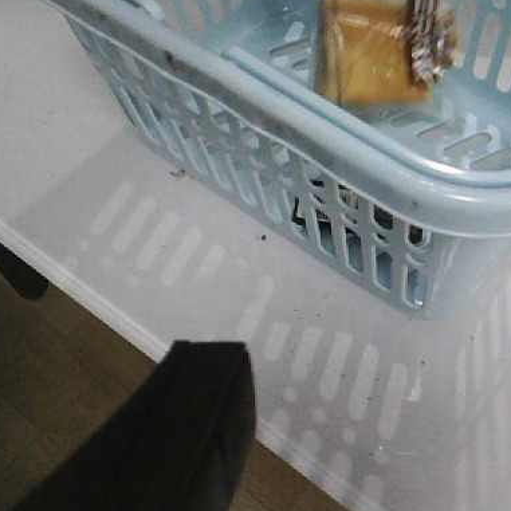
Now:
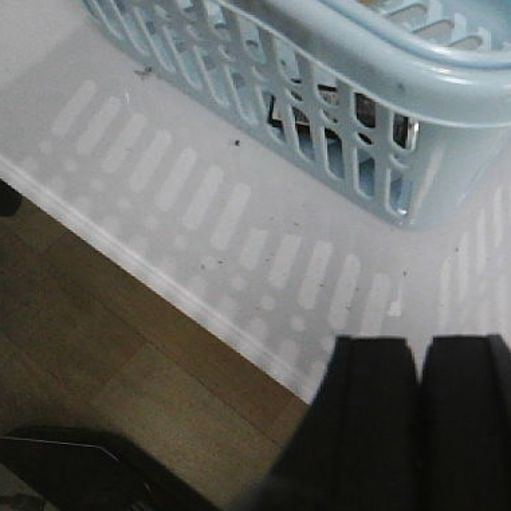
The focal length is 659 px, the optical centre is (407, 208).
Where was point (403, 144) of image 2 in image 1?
[418, 243]
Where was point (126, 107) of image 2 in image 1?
[161, 207]
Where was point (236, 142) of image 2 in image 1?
[262, 237]
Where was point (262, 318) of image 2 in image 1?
[285, 409]
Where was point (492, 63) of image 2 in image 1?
[498, 182]
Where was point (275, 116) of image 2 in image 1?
[299, 214]
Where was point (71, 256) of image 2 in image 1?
[94, 338]
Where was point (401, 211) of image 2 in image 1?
[418, 302]
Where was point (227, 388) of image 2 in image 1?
[244, 472]
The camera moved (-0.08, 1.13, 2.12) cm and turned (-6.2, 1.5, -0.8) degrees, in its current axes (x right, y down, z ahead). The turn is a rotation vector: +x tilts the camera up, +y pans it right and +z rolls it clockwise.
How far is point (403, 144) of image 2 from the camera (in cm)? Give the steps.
Same point in image 1: (418, 243)
Lens distortion: small
With the camera's turn undone = (418, 243) rotated by (6.2, -1.5, 0.8) degrees = (401, 172)
Parallax in y = 172 - 144 = 28 px
Pixels from centre = 172 - 208 = -36 px
Depth = (focal length * move down - pixels from centre * move ahead) / parallax = (659 * 1.13 - (-36) * 2.12) / 28 = (744.67 - (-76.32)) / 28 = 820.99 / 28 = 29.3 cm
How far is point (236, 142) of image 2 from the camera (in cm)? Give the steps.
Same point in image 1: (262, 237)
Lens distortion: small
With the camera's turn undone = (262, 237) rotated by (6.2, -1.5, 0.8) degrees = (244, 163)
Parallax in y = 163 - 142 = 21 px
Pixels from centre = 163 - 208 = -45 px
Depth = (focal length * move down - pixels from centre * move ahead) / parallax = (659 * 1.13 - (-45) * 2.12) / 21 = (744.67 - (-95.4)) / 21 = 840.07 / 21 = 40.0 cm
